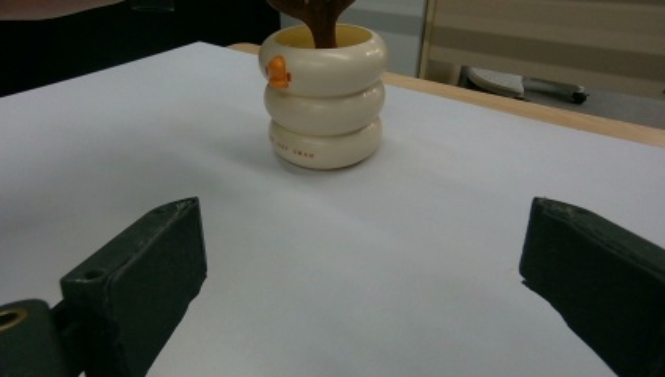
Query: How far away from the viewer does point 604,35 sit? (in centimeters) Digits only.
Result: 107.7
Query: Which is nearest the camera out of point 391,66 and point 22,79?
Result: point 22,79
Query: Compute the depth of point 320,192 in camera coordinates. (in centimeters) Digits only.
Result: 27.1
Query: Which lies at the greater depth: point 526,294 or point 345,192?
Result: point 345,192
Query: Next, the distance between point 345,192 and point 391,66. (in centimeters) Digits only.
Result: 139.9
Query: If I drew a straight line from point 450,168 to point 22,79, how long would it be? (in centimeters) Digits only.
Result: 108.5
